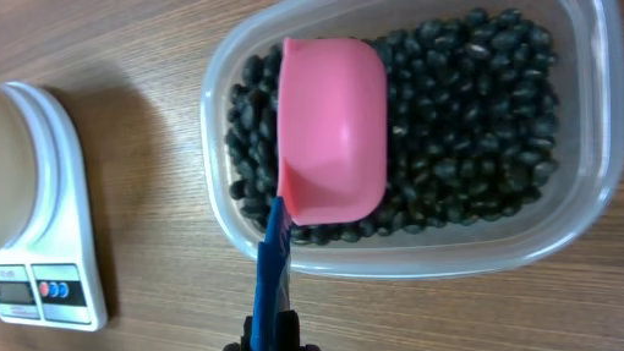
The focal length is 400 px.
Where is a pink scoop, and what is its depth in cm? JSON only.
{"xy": [332, 78], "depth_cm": 13.7}
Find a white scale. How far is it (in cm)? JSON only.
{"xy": [40, 270], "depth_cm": 34.9}
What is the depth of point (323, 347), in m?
0.26
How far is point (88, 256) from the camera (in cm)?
32.7
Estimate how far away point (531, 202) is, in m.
0.17
